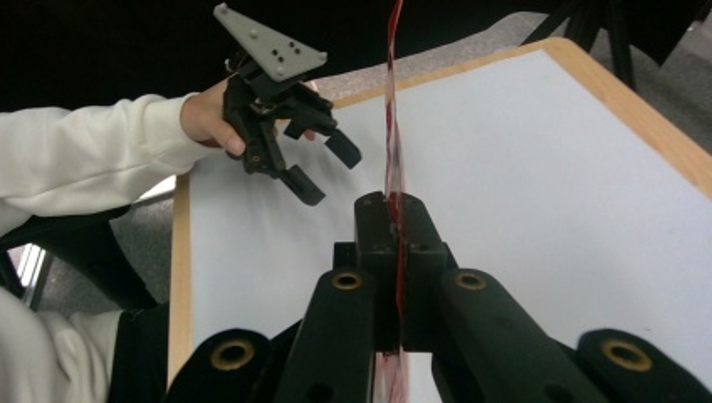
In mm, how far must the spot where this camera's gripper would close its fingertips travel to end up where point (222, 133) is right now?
261

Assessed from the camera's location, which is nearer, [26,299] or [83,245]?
[83,245]

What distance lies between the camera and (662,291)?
30.2 cm

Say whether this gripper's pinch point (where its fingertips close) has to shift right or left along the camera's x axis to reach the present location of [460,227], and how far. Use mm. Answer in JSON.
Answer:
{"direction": "right", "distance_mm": 95}

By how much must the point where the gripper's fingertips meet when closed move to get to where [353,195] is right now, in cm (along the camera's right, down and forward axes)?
(-1.1, -1.3, 28.9)

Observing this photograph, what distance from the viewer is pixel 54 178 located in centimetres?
38.0

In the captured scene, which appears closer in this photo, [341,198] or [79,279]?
[341,198]

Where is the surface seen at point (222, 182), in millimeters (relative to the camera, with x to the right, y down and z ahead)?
(-159, -23, 438)

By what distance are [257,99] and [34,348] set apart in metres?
0.353

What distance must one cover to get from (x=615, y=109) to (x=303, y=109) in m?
0.381

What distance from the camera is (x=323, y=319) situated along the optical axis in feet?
0.199

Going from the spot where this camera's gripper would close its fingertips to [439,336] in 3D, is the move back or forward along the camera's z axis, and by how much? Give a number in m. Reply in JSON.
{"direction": "back", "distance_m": 0.038}

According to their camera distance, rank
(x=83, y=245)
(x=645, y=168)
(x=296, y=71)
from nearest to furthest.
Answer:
(x=296, y=71)
(x=645, y=168)
(x=83, y=245)

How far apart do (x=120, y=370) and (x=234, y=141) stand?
321mm

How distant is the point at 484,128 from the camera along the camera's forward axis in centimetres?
42.9

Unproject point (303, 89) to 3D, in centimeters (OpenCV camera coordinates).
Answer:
(-5.1, -11.0, 35.9)

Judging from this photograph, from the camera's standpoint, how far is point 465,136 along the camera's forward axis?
1.397ft

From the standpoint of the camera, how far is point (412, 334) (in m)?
0.080

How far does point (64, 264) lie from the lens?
1216mm

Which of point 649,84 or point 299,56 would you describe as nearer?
point 299,56

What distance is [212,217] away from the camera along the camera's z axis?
1.351 feet

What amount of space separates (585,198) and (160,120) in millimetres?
433

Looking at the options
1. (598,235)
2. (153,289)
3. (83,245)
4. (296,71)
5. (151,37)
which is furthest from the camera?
(153,289)

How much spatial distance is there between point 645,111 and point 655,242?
199 mm

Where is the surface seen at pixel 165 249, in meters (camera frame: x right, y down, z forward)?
(-0.629, 0.160, 1.204)

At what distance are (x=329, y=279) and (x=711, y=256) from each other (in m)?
0.396

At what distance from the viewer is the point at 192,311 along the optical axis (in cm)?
35.4
